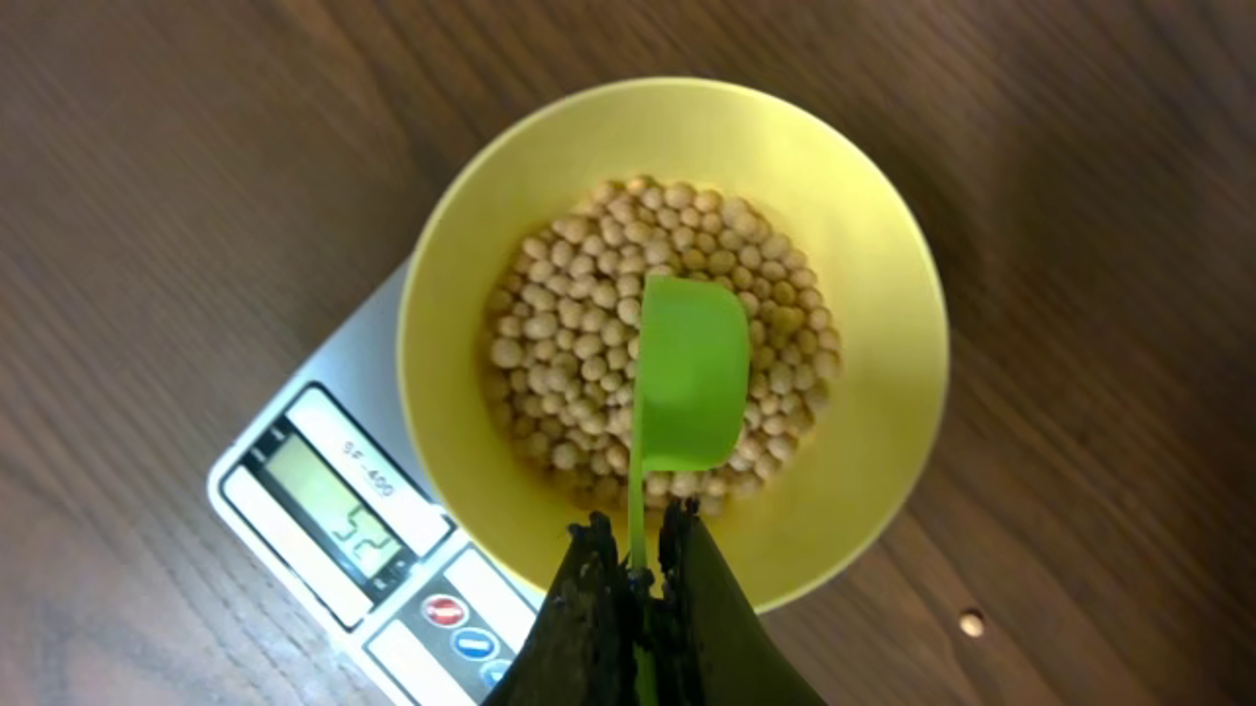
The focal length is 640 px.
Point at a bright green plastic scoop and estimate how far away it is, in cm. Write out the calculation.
Location: (695, 334)
Opposite edges: (634, 421), (738, 428)
Span in the image = sqrt((738 - 634)**2 + (428 - 421)**2) = 104 px
Actual span ~ 2.1 cm
Distance from the camera = focal length * actual span / span in the image = 640 * 2.1 / 104 = 12.9 cm
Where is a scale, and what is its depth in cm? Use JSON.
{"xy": [320, 487], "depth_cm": 20.8}
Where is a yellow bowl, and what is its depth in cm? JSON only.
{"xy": [709, 134], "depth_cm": 15.3}
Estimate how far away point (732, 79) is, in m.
0.221
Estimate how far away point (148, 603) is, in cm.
23.0
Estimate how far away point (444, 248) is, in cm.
14.5
